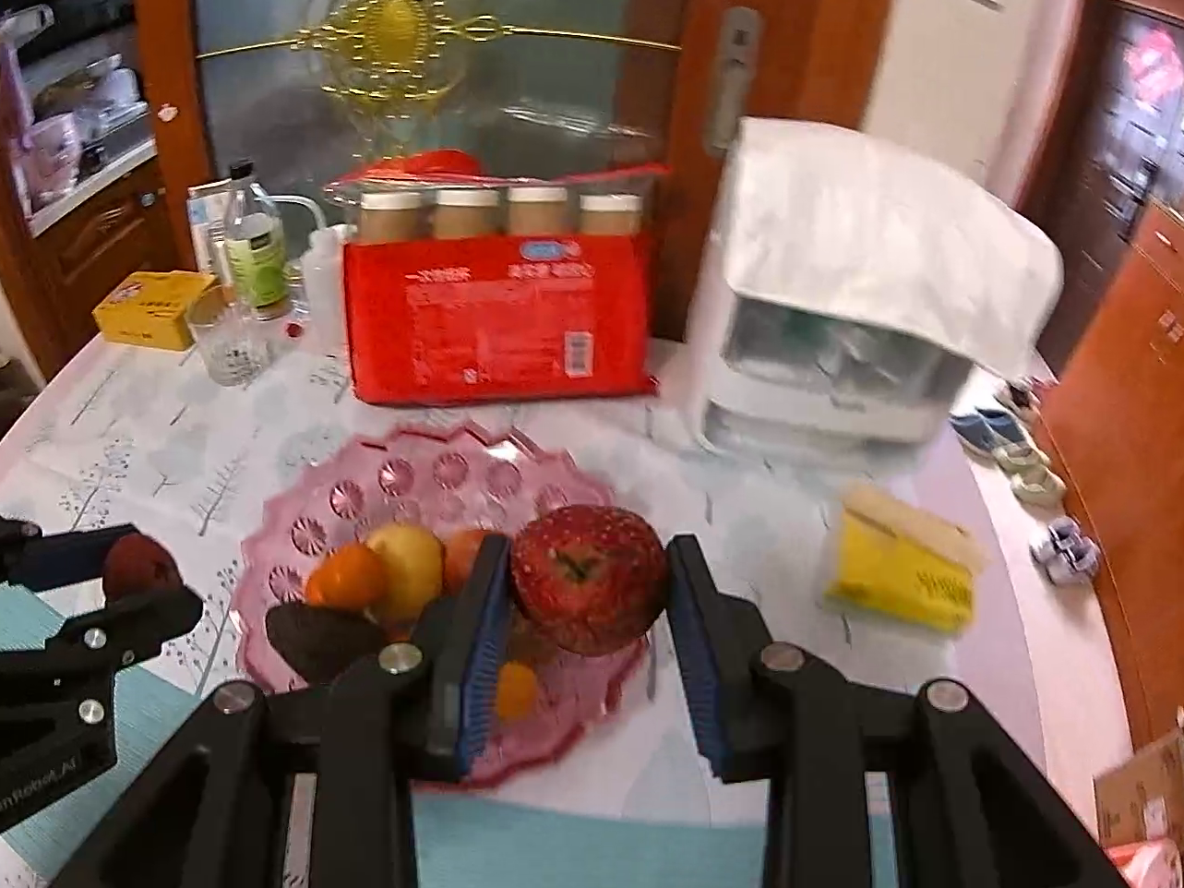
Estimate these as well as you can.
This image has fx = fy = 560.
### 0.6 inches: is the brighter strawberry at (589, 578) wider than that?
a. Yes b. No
a.

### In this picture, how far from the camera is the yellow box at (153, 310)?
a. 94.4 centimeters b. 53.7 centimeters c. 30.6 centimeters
b.

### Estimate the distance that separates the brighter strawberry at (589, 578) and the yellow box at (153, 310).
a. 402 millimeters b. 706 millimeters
b.

